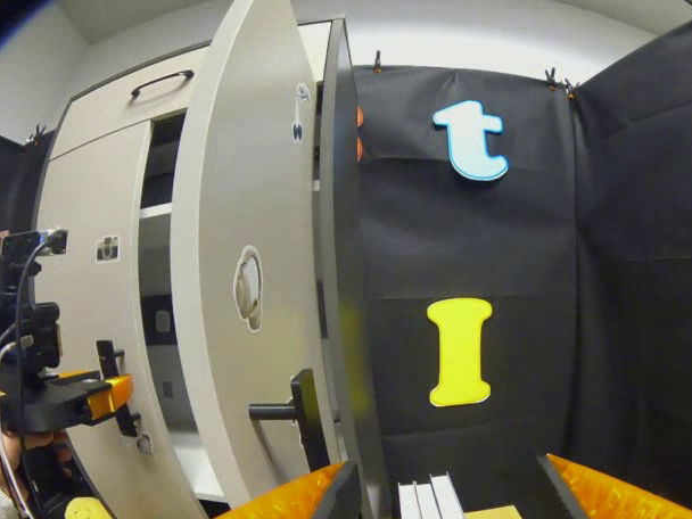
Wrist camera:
Relative to point 246,459, how far back does point 443,494 sit in cm? No need to be exact. Write numbers in words.
=> thirty centimetres
Work out how far point 471,120 is from the camera's viewpoint. Measure in cm. No need to be exact. Write numbers in words.
=> eighty-seven centimetres
Say the depth of point 492,65. Measure in cm. No need to be exact. Write numbers in words.
=> ninety-four centimetres
